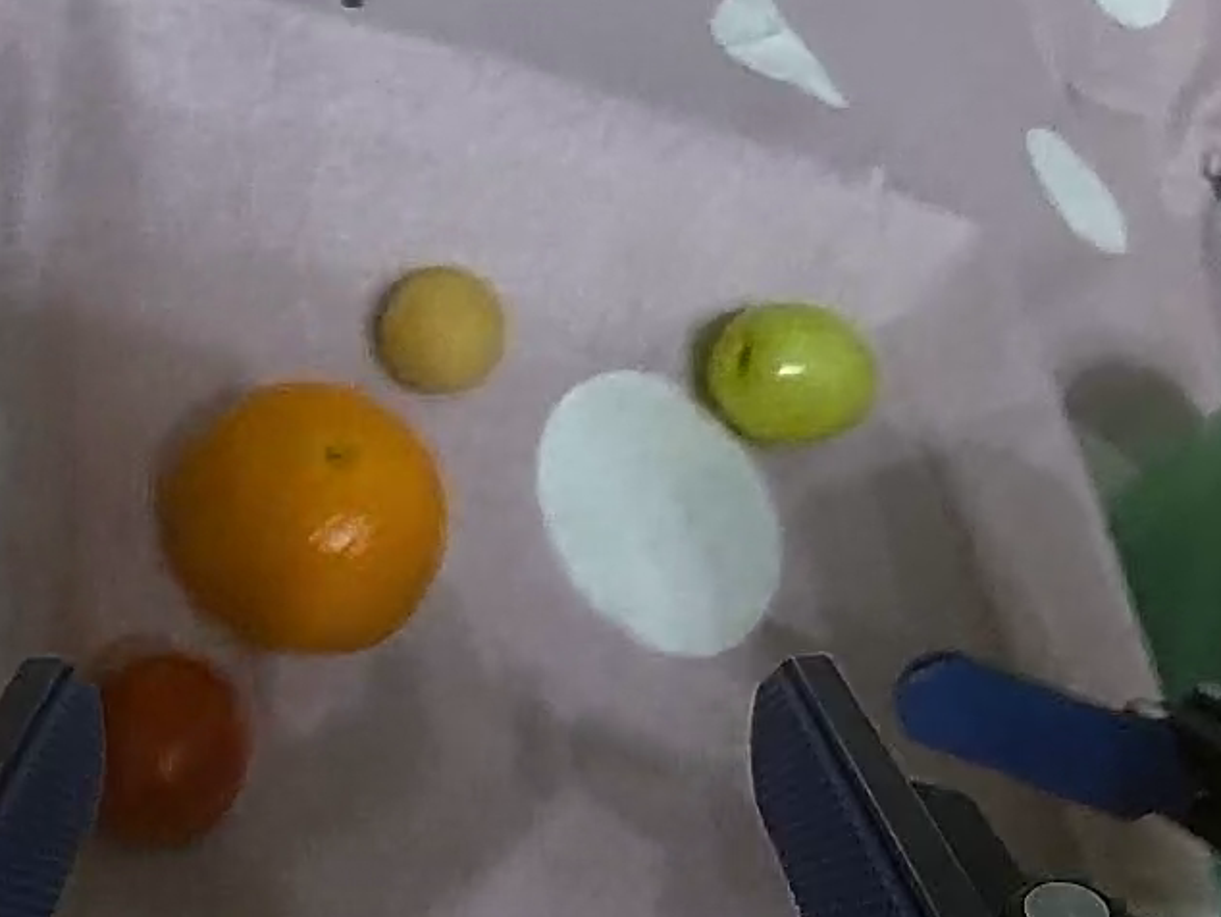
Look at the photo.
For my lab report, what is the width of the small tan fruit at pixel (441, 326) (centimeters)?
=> 2.8
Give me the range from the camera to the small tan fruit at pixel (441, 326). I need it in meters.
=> 0.241
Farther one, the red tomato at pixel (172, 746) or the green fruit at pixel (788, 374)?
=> green fruit
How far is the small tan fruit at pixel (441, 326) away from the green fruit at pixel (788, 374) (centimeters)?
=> 8.8
